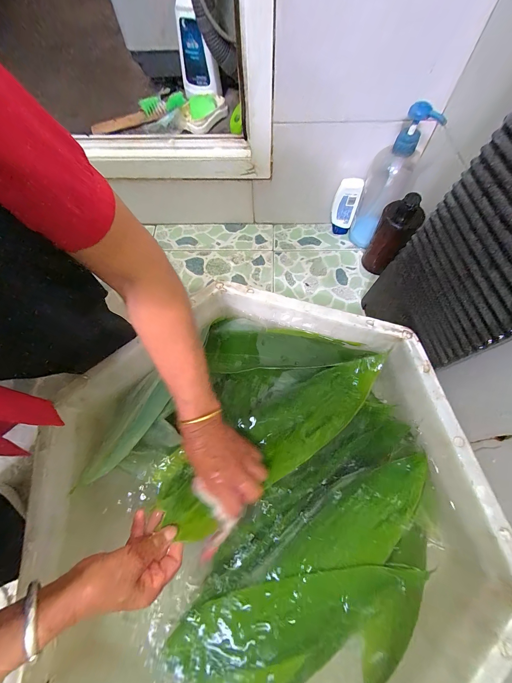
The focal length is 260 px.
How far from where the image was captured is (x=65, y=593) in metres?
0.245

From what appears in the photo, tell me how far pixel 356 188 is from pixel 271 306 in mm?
321

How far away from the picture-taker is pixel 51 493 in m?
0.343

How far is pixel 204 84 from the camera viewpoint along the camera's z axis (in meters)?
0.604

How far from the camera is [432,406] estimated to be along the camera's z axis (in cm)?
35.9

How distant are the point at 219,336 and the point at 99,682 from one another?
441 millimetres

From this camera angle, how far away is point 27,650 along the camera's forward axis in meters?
0.223

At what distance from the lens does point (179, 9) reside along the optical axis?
1.679 ft

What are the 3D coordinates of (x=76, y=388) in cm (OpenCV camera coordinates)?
(-26.4, 6.9, 38.4)

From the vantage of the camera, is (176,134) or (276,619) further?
(176,134)

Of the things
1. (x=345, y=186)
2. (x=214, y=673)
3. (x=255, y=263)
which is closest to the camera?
(x=214, y=673)

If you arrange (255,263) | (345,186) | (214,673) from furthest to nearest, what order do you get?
(255,263), (345,186), (214,673)

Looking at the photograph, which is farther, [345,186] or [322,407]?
[345,186]

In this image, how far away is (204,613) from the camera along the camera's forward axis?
30.2cm

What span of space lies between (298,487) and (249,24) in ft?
2.155

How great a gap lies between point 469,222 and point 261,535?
445 mm

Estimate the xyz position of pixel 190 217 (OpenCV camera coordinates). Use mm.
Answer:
(-164, -312, 656)

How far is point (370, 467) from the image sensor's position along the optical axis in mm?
369

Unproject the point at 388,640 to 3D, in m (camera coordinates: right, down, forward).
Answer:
(0.148, 0.332, 0.290)

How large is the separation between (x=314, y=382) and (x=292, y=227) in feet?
1.389

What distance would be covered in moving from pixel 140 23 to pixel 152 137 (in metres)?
0.303

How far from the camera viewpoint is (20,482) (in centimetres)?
45.0

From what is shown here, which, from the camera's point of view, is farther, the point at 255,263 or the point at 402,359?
the point at 255,263
